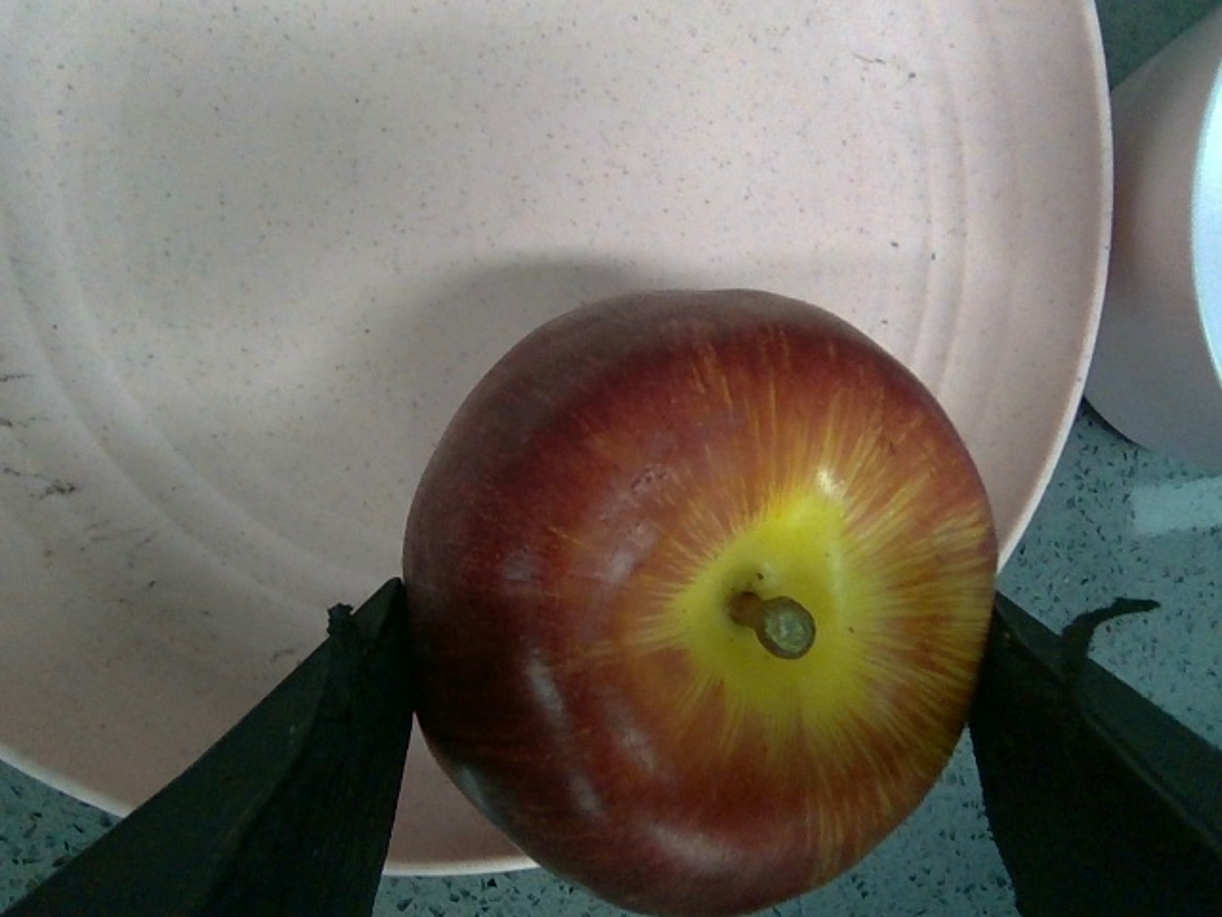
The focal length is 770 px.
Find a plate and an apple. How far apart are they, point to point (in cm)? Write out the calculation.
Plate: at (287, 220), depth ≈ 13.1 cm
Apple: at (701, 543), depth ≈ 7.8 cm
Difference in the image plane ≈ 8.2 cm
Depth difference = 13.1 − 7.8 = 5.3 cm
Straight-line distance = √(difference in the image plane² + depth difference²) = √(8.2² + 5.3²) = 9.8 cm
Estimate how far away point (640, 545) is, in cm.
7.6
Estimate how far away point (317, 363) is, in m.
0.133
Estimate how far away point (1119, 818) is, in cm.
7.1
